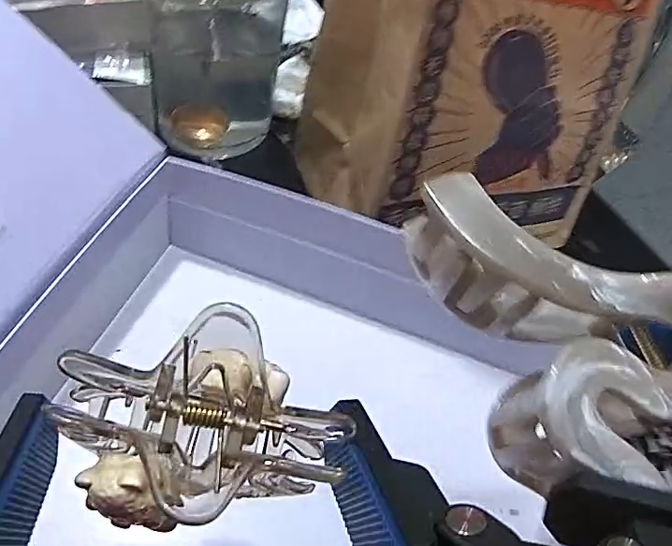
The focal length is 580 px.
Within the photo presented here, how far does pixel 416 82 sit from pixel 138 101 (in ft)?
0.48

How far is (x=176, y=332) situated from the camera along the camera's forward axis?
0.25 meters

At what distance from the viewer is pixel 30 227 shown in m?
0.19

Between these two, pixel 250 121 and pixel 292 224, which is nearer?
pixel 292 224

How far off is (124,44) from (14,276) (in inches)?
6.32

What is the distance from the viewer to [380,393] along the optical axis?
0.835 ft

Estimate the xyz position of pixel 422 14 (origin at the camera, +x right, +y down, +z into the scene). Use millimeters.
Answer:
(37, -95, 200)

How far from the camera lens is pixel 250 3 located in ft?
1.10

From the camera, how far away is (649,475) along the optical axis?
0.11m

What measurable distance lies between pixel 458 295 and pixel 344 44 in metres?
0.16

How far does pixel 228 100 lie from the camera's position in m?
0.35

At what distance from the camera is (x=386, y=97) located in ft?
0.75

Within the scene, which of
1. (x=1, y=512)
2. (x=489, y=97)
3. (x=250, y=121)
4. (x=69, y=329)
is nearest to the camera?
(x=1, y=512)

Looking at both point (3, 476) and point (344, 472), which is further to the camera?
point (344, 472)

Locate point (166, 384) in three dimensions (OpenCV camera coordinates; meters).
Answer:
(-0.032, 0.022, 0.105)

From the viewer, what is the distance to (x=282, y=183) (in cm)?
34.2

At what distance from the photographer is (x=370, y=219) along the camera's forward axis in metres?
0.25

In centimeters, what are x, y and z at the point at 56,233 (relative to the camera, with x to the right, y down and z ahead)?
(-10.5, -1.5, 19.9)

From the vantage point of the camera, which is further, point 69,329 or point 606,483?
point 69,329

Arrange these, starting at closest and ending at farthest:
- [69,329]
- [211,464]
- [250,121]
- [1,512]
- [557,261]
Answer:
[1,512]
[211,464]
[557,261]
[69,329]
[250,121]

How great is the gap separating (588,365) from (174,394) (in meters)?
0.09

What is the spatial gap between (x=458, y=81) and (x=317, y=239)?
93mm

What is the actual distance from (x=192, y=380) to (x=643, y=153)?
848mm
